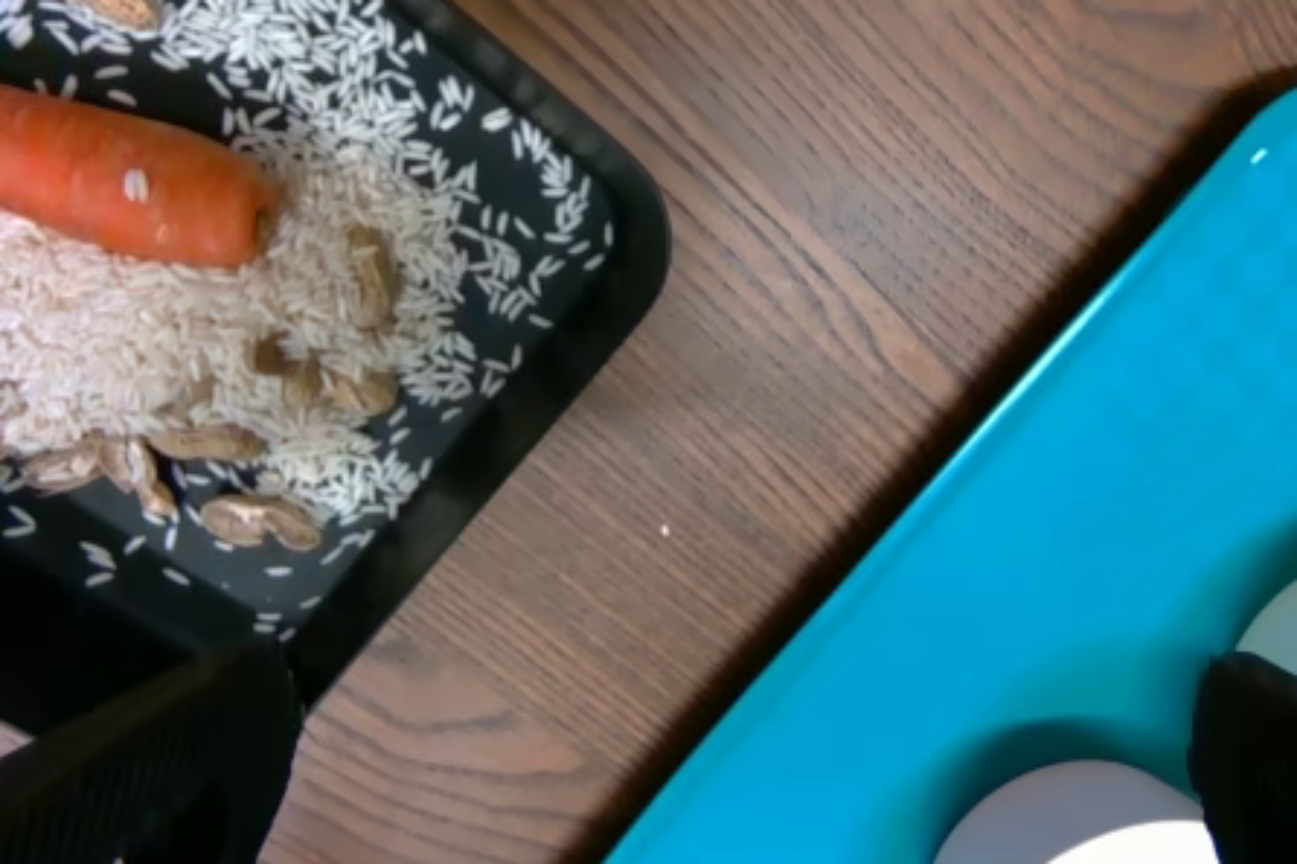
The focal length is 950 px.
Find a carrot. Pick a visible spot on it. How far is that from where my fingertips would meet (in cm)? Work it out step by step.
Where the fingertips would meet: at (738, 689), depth ~ 9.5 cm
Carrot: at (126, 181), depth ~ 19.6 cm
Ahead = object depth - fingertip depth = 19.6 - 9.5 = 10.1 cm
Right of the fingertips ~ -12.9 cm
Down from the fingertips ~ -7.0 cm
Distance = sqrt(ahead**2 + right**2 + down**2) = sqrt(10.1**2 + (-12.9)**2 + (-7.0)**2) = 17.8 cm
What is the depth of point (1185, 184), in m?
0.277
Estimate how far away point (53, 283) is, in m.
0.214
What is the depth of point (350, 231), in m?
0.230
